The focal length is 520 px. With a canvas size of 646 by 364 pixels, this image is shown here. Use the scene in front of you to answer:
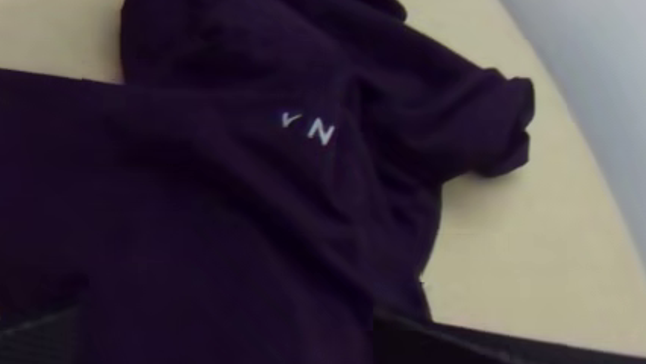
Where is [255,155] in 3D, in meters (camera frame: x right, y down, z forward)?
(-0.030, -0.012, 0.235)

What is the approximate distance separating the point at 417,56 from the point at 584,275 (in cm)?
23.5

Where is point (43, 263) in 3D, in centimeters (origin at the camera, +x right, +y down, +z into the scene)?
(-12.1, 3.6, 20.2)

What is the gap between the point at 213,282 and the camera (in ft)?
0.739

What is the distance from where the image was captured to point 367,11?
1.176 feet

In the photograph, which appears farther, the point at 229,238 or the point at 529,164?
the point at 529,164

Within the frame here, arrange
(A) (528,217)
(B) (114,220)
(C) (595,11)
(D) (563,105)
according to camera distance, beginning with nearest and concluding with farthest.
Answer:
(B) (114,220)
(A) (528,217)
(D) (563,105)
(C) (595,11)

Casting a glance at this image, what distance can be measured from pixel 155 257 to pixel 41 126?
0.083 metres

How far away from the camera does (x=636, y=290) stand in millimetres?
434

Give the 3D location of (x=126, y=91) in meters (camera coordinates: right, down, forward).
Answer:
(-0.091, -0.043, 0.231)

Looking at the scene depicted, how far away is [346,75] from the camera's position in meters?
0.268

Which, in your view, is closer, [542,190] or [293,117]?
[293,117]

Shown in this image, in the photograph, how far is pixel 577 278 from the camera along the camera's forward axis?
39.8cm

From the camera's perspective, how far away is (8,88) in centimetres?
22.0

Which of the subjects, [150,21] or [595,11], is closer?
[150,21]

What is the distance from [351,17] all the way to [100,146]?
20.4cm

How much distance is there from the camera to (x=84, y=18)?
1.044ft

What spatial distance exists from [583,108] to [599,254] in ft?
0.920

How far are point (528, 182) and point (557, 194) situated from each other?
39mm

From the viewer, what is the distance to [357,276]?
0.800 feet

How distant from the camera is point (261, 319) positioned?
0.226m

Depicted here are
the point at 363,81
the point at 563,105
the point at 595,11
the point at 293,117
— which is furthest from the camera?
the point at 595,11

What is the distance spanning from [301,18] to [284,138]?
0.092 meters
